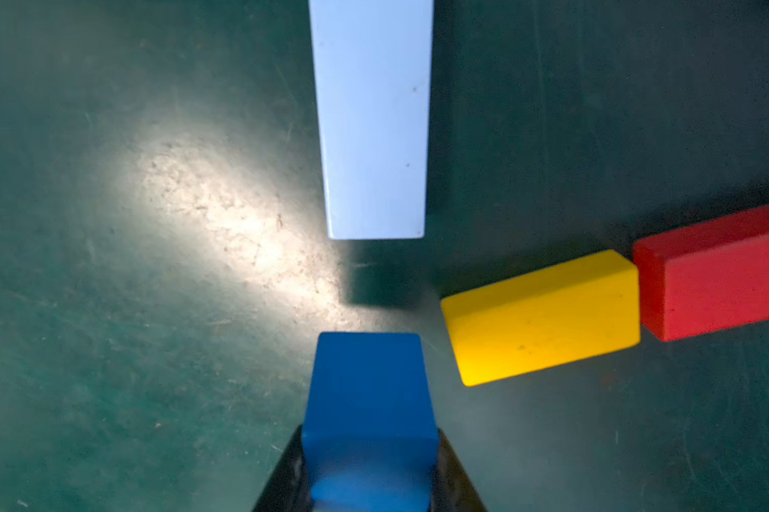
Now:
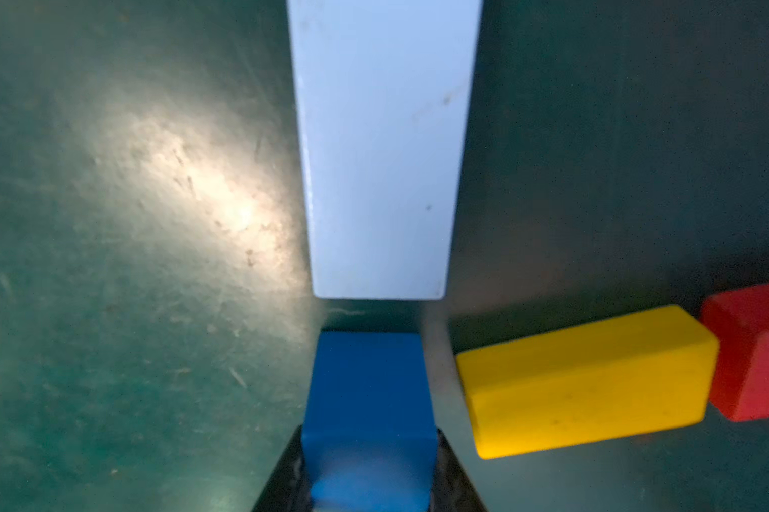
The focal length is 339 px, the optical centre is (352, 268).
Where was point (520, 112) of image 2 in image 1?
[473, 102]
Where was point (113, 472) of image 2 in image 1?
[157, 425]
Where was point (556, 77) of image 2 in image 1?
[496, 76]
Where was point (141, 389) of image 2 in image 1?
[187, 341]
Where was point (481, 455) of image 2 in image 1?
[465, 382]
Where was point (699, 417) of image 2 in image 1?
[637, 339]
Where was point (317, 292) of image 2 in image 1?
[331, 236]
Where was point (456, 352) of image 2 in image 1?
[441, 297]
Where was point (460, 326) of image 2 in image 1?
[443, 276]
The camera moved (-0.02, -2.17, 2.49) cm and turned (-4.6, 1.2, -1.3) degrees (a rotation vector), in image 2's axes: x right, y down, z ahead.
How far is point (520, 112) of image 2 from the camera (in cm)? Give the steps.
In image 1: (473, 102)
Lens distortion: small, but non-square pixels can throw off triangulation
Depth ≈ 6.9 cm
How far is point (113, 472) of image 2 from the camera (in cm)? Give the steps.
In image 1: (157, 425)
Lens distortion: small, but non-square pixels can throw off triangulation
Depth ≈ 13.1 cm
